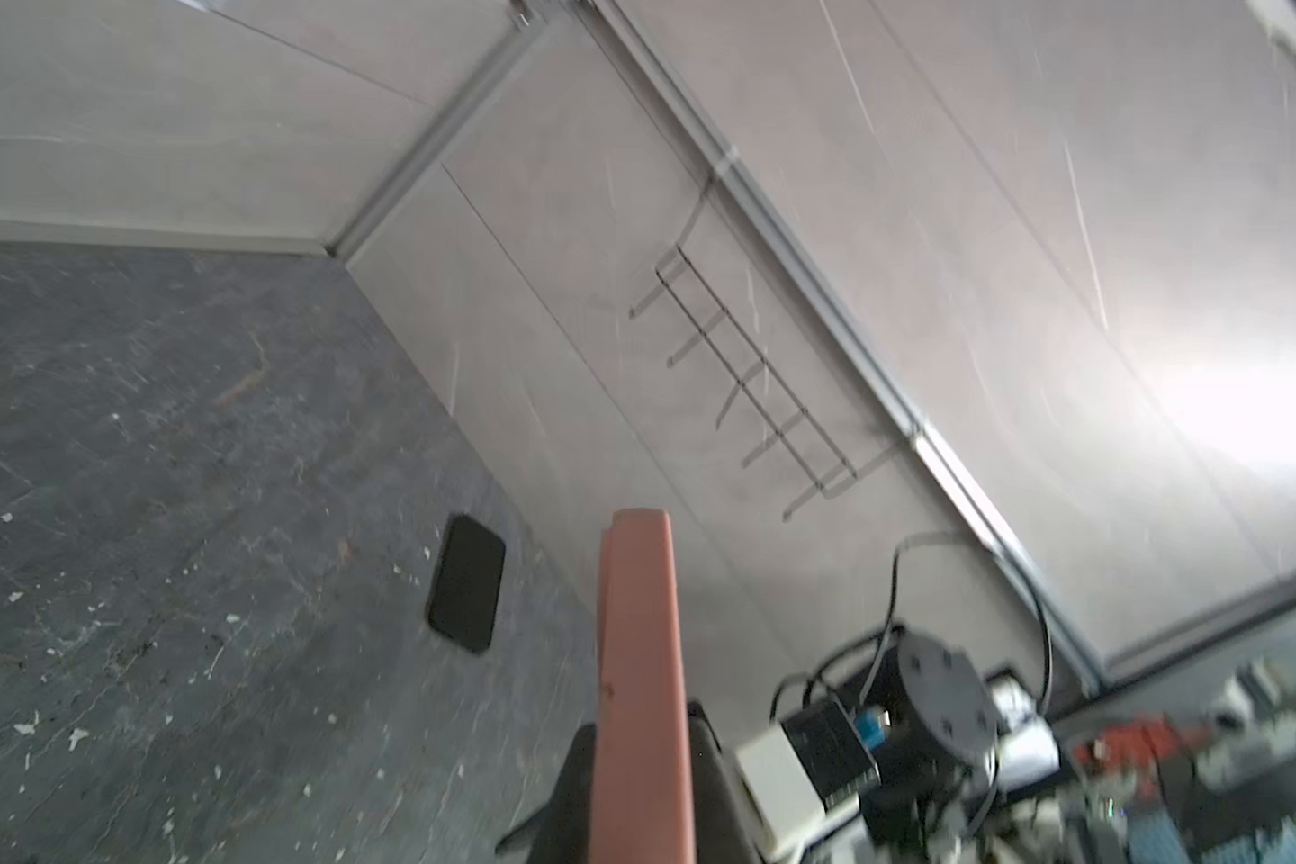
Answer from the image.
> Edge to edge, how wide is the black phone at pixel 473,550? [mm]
79
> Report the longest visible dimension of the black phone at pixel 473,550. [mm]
145
